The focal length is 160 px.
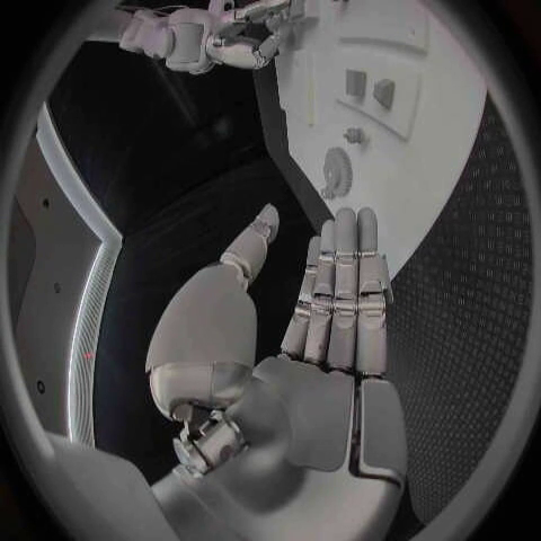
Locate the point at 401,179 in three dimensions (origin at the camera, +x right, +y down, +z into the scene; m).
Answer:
(0.127, -0.072, 0.110)

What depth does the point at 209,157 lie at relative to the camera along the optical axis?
1038mm

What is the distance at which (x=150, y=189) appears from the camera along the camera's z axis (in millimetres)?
986

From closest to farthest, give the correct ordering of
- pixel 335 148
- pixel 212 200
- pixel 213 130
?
pixel 335 148, pixel 213 130, pixel 212 200

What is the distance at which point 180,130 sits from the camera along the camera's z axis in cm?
78.0

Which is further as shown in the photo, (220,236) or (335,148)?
(220,236)

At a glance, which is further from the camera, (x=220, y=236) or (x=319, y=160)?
(x=220, y=236)

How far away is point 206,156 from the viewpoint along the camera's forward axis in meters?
1.02

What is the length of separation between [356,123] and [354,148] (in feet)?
0.09

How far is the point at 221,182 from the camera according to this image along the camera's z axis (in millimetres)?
1193

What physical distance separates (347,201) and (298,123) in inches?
7.56

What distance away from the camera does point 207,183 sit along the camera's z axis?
3.987 ft

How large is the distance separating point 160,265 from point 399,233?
1.24m

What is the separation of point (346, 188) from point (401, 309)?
0.16m

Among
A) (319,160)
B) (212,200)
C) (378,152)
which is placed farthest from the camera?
(212,200)

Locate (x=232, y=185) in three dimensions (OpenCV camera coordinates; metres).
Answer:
(-0.324, -0.557, 1.157)

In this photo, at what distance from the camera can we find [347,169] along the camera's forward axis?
0.588 ft

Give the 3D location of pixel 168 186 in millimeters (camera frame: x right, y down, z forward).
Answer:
(-881, -573, 1056)

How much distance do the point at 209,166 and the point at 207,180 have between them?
12.1 cm

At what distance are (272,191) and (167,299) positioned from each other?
3.079 feet

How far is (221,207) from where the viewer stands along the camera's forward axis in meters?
1.07

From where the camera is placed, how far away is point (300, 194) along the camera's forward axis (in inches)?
18.05
